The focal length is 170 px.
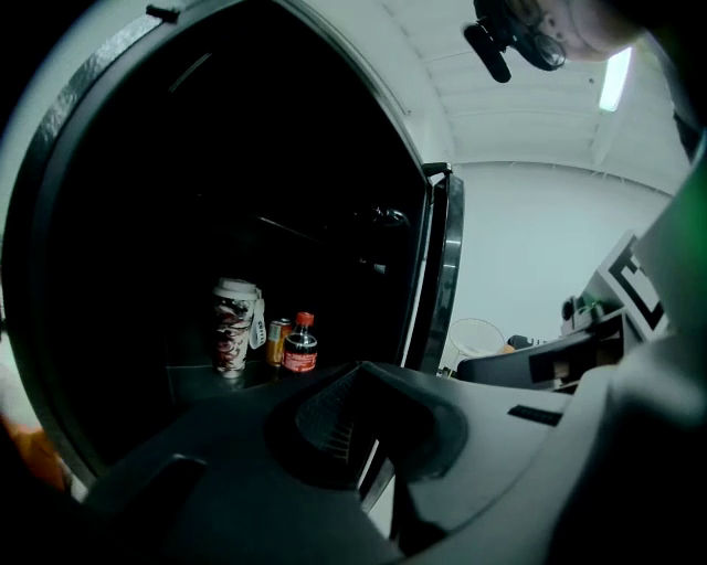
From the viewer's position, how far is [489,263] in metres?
1.514

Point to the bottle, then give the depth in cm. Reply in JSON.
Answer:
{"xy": [299, 343], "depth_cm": 25.2}

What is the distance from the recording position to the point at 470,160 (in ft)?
5.430

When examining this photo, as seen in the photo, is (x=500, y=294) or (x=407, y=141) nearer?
(x=407, y=141)

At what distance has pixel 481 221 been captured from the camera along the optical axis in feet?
5.284

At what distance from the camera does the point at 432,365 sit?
0.232m

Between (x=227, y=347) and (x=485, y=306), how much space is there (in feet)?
6.702

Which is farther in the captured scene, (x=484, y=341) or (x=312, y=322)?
(x=484, y=341)

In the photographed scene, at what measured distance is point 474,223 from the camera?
165.5cm

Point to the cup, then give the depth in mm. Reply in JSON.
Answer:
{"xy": [232, 328], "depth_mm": 250}

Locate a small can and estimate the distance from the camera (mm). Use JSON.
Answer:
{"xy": [276, 341], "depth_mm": 343}

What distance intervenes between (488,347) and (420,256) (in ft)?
5.827

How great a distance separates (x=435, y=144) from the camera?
1.326 meters

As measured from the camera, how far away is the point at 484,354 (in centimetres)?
123.8

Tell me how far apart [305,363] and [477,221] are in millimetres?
2221

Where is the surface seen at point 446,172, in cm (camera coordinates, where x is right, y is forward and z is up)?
(15.7, 23.4, 18.6)

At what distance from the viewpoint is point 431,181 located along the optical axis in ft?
0.834

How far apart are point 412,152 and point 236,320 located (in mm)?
386

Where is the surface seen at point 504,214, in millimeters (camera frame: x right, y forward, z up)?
(1709, 1449, 767)

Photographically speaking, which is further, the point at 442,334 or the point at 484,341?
the point at 484,341
